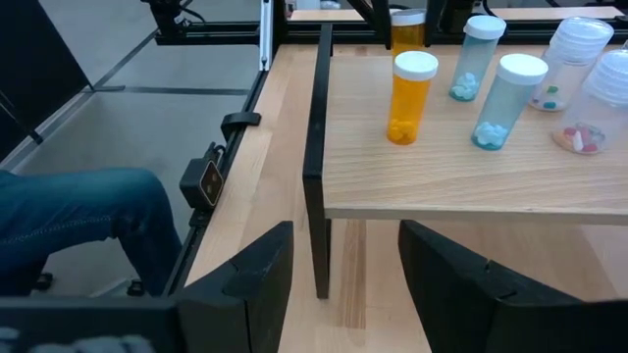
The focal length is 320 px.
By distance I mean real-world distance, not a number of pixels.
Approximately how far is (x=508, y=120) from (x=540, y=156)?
0.040m

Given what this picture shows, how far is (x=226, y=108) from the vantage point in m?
1.893

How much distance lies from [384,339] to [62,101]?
2.417 m

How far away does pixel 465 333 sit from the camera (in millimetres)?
67

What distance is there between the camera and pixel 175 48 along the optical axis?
8.191 ft

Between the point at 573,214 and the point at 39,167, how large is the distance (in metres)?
2.129

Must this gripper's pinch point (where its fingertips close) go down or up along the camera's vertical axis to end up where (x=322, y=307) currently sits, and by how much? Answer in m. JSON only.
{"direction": "down", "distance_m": 0.103}

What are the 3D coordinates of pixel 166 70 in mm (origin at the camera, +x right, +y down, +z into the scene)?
(-1069, -768, 2253)

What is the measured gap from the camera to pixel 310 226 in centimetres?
21.0

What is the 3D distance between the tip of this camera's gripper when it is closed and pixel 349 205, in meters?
0.091

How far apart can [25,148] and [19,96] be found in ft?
0.905

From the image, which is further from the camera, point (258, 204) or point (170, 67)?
point (170, 67)

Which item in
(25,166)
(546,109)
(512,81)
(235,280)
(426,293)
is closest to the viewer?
(235,280)

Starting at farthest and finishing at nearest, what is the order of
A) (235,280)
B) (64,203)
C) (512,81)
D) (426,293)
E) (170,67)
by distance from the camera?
(170,67) → (64,203) → (512,81) → (426,293) → (235,280)

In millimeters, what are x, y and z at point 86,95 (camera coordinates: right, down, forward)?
(-1510, -541, 2071)

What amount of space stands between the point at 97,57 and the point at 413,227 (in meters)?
3.069

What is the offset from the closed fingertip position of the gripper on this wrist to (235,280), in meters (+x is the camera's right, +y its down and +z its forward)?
(-0.027, 0.002, -0.045)

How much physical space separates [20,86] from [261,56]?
1.847 meters

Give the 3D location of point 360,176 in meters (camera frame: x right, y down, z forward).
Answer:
(0.030, -0.001, 0.216)

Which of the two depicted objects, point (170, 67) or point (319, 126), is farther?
point (170, 67)

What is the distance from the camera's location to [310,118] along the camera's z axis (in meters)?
0.209

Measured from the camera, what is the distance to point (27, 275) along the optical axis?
27.28 inches

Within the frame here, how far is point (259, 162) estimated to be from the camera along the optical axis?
436mm

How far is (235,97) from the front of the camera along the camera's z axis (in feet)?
6.443

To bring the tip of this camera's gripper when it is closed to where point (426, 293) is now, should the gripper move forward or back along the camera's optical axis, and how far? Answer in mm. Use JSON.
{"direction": "back", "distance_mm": 24}

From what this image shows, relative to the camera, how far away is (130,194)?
0.655m

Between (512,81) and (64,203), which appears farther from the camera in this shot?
(64,203)
